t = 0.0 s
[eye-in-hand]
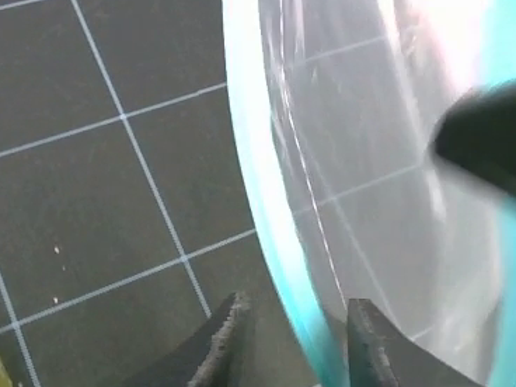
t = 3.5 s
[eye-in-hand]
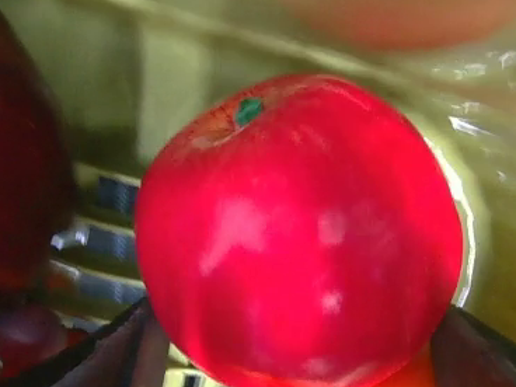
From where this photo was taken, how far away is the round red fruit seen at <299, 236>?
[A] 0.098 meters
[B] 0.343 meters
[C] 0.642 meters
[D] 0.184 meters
A

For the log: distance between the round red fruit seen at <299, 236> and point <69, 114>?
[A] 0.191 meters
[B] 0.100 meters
B

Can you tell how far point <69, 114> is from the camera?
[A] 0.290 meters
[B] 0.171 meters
B

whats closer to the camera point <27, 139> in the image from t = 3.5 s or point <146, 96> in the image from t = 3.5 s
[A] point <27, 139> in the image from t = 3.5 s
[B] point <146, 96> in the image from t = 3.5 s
A

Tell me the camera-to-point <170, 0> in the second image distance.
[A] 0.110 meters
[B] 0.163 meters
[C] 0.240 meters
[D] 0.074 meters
B

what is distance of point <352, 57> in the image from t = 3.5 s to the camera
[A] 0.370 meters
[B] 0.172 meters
B

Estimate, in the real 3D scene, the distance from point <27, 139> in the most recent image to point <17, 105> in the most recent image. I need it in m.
0.007 meters

